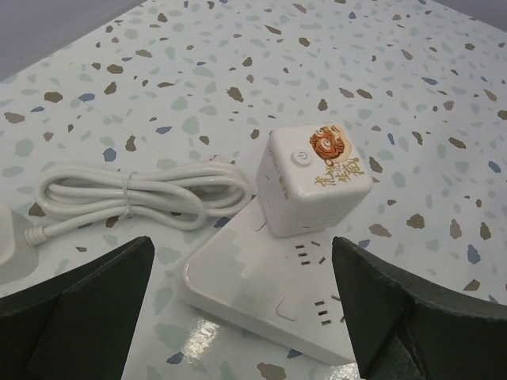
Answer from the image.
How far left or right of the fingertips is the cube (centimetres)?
Estimate: 4.1 cm right.
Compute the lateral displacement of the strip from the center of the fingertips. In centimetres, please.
1.0 cm right, more or less.
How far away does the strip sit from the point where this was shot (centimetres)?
The depth is 20.4 cm.
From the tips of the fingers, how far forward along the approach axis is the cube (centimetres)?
4.7 cm.
